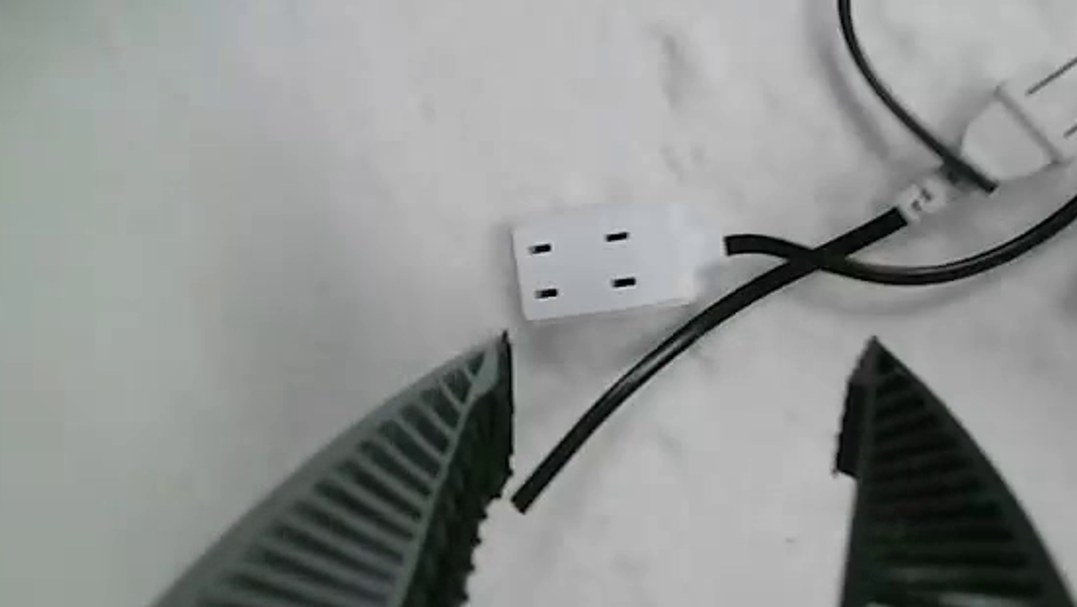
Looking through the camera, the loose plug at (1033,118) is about 21 cm away.
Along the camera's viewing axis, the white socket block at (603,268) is 23 cm out.
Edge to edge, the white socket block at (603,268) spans 3 cm.
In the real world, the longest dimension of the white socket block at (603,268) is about 6 cm.
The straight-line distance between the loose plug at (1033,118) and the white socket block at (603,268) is 11 cm.
